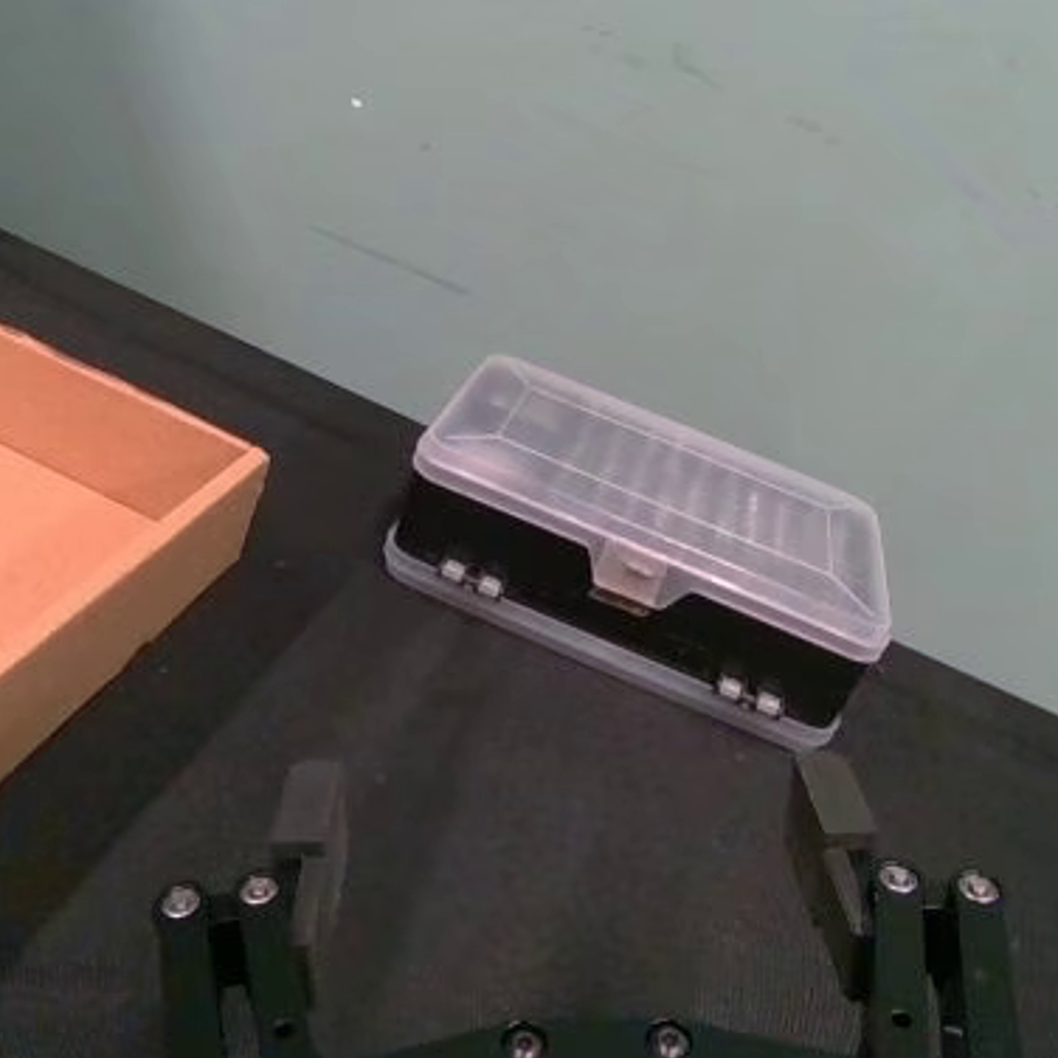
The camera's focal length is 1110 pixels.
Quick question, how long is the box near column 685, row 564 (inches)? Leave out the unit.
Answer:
5.9
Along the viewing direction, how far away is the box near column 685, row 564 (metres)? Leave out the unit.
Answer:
0.331
